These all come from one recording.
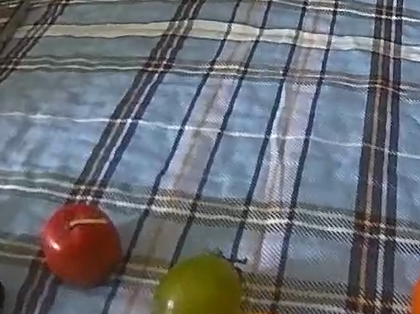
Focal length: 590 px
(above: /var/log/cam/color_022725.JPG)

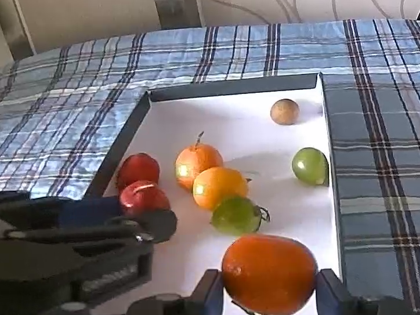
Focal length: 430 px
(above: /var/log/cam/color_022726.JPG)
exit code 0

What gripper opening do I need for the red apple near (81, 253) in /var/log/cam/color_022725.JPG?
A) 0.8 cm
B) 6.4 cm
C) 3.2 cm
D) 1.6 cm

C) 3.2 cm

